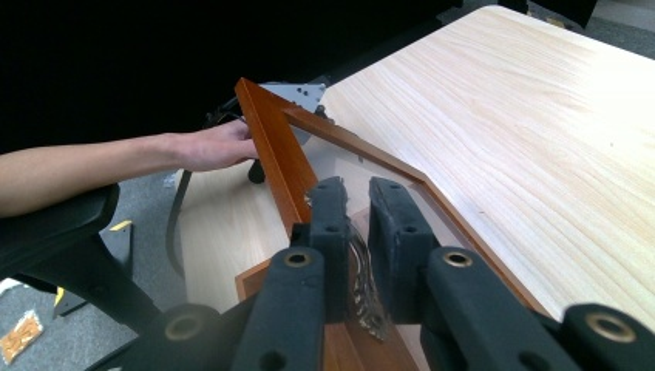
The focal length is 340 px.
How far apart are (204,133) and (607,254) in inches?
16.08

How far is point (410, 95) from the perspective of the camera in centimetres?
48.4

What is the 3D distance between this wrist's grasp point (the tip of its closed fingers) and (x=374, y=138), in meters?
0.35

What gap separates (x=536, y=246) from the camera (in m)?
0.30

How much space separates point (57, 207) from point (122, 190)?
1.59 m

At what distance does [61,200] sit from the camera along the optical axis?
15.34 inches

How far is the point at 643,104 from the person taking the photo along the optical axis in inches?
14.12

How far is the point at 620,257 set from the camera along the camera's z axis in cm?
27.5

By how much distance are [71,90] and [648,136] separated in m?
0.82

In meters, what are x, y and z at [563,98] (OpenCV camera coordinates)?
(0.280, -0.103, 0.396)

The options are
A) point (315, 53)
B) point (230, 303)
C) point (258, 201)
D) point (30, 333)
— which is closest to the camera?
point (230, 303)

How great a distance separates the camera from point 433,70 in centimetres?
50.2

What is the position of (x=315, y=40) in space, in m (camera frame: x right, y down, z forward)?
(-0.024, -0.315, 0.733)

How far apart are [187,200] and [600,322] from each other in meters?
0.50

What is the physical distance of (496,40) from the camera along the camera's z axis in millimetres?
501

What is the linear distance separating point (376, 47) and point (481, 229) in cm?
60.0

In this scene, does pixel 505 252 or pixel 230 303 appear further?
pixel 230 303

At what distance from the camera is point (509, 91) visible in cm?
42.8

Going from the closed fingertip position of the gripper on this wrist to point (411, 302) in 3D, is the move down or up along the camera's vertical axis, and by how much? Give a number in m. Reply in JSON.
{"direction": "down", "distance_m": 0.022}

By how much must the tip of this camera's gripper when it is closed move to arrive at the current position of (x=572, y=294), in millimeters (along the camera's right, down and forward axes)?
(189, 82, 157)

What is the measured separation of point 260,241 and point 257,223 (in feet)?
0.10

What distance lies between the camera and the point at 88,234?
0.38 m

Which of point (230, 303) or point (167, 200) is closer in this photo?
point (230, 303)

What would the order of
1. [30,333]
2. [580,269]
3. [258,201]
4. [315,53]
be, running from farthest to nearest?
[30,333], [315,53], [258,201], [580,269]

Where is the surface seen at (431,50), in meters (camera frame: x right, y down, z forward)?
(0.168, -0.216, 0.537)

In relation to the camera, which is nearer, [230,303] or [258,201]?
[230,303]

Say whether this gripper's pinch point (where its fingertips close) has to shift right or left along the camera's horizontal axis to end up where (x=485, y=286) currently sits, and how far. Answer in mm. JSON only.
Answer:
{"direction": "right", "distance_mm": 21}
